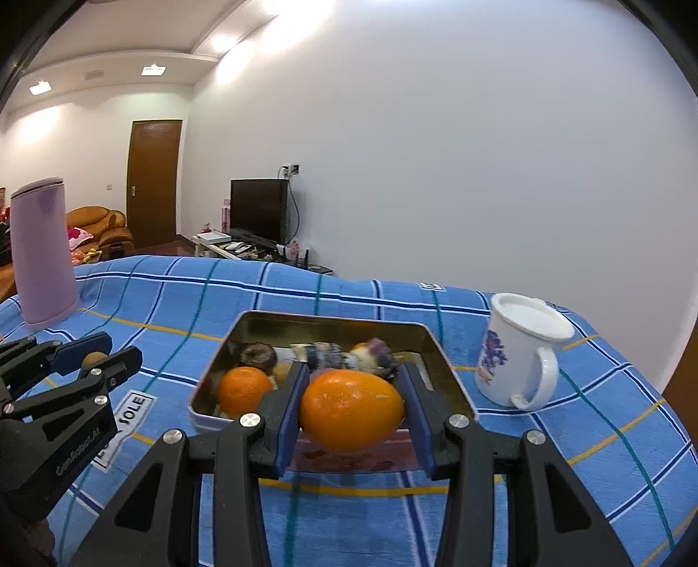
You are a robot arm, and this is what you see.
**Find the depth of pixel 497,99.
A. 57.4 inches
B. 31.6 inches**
B.

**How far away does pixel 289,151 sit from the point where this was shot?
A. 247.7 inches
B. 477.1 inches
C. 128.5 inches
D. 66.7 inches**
D.

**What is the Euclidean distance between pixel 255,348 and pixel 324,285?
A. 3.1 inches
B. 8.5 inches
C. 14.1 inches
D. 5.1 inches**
D.

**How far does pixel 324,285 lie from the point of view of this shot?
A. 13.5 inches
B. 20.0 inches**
A.

